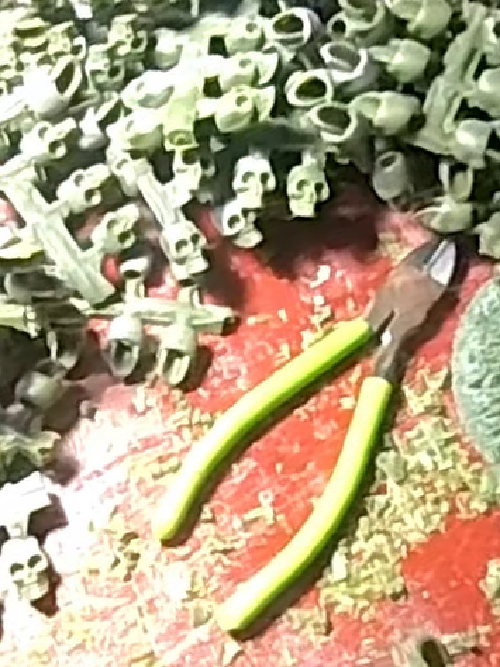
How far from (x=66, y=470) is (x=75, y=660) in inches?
2.50

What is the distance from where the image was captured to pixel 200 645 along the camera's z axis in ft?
1.039

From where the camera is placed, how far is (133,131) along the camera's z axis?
0.335 metres

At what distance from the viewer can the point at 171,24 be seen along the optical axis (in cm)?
35.6

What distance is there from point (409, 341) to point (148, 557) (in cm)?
12.5

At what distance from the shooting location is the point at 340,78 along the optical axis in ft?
1.102

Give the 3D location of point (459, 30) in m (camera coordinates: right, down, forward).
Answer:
(0.072, -0.106, 0.359)

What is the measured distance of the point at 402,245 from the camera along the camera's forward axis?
0.388 m

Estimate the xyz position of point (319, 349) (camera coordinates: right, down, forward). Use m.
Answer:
(0.024, 0.006, 0.361)

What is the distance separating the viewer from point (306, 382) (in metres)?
0.357

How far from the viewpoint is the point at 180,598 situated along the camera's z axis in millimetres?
321

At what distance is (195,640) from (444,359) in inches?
5.38

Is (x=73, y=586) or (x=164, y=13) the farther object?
(x=164, y=13)

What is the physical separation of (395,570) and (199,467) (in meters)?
0.073

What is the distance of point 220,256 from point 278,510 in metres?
0.099

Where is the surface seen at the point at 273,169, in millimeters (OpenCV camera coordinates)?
(8, -58, 353)

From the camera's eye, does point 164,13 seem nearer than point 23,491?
No

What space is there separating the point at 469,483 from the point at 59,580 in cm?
14.5

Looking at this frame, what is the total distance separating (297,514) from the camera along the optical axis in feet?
1.112

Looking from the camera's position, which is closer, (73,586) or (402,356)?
(73,586)

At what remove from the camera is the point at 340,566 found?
0.333 m
